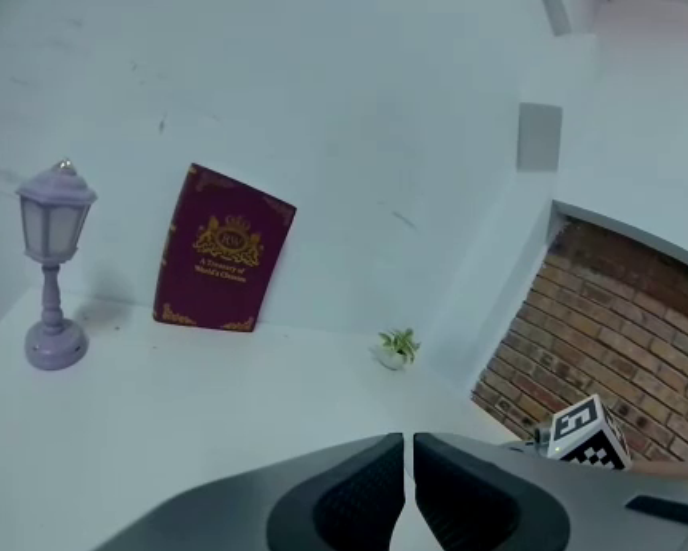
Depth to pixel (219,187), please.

32.0 centimetres.

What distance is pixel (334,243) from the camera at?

48.4 centimetres from the camera.

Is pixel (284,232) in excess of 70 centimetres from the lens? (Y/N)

N.

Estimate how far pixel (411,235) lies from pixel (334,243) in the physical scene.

Around 20.3 centimetres.

